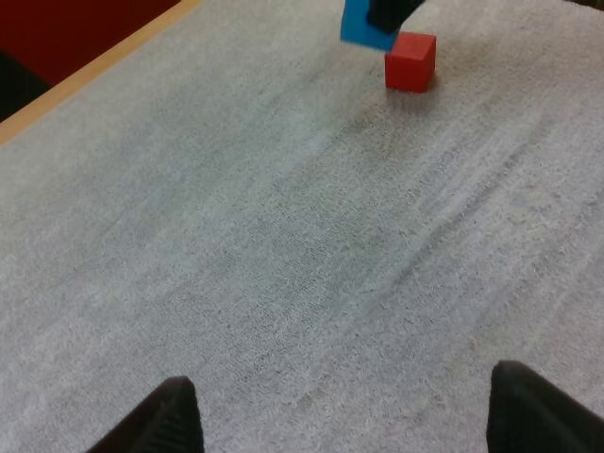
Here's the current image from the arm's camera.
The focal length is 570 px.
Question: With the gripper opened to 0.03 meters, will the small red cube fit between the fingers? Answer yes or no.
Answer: No.

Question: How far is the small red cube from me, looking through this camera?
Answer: ~0.545 meters.

